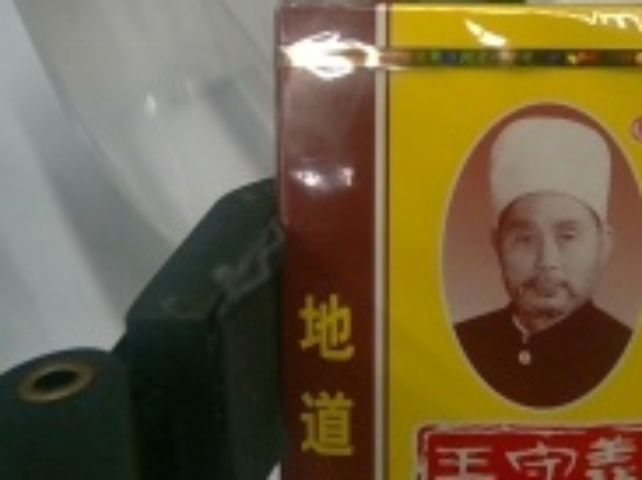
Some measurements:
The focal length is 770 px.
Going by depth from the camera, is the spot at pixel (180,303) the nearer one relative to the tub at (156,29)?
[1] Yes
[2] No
[1] Yes

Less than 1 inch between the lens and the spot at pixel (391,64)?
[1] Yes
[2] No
[2] No

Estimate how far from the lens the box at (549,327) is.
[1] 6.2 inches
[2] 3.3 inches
[2] 3.3 inches

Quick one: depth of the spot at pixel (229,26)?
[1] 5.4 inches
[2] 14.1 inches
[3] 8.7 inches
[2] 14.1 inches

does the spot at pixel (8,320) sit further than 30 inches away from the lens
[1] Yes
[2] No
[2] No

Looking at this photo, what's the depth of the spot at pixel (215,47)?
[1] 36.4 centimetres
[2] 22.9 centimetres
[1] 36.4 centimetres

